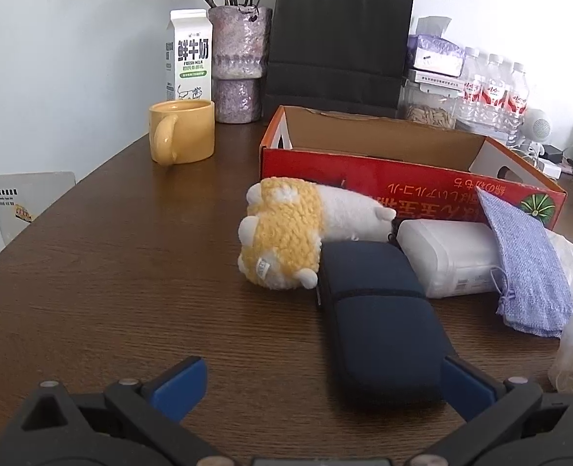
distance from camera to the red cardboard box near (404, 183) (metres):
0.319
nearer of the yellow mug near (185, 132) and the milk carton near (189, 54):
yellow mug
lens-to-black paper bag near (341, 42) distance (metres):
0.606
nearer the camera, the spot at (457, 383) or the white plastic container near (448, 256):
spot at (457, 383)
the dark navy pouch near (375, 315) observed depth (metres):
0.202
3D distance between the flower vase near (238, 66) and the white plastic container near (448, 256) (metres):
0.554
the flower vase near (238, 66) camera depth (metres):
0.634
